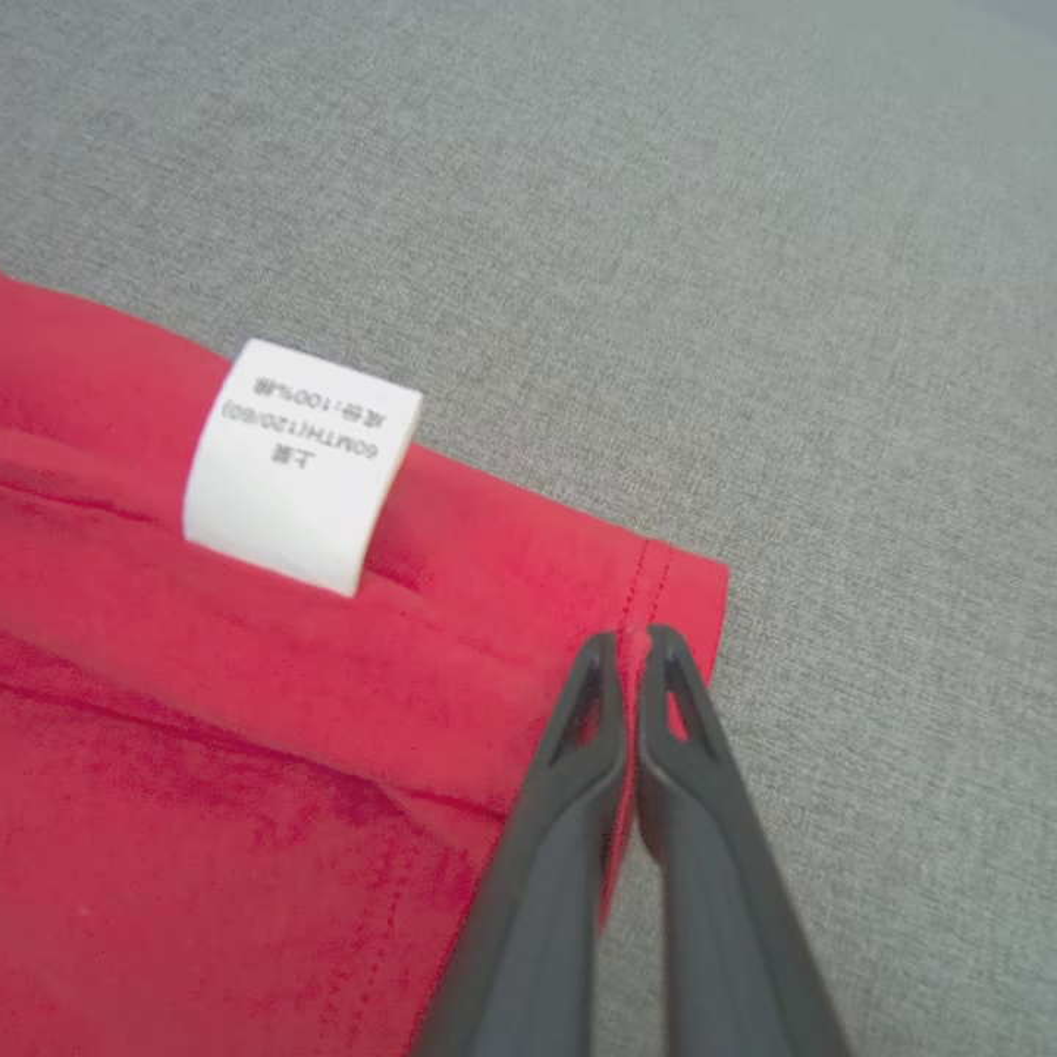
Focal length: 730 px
Q1. Picture the camera frozen in place: which way must the red cloth at (97,816) move to reach the horizontal centre of the image?
A1. Right

Q2. Would you say the white care label is wider than 0.05 m?
A2. No

Q3. With the red cloth at (97,816) as the goal, is the required motion of the white care label to the left or to the right in the image?
A3. Left

Q4. Is the white care label located up or down from the red cloth at (97,816), as seen in the picture?
A4. Up

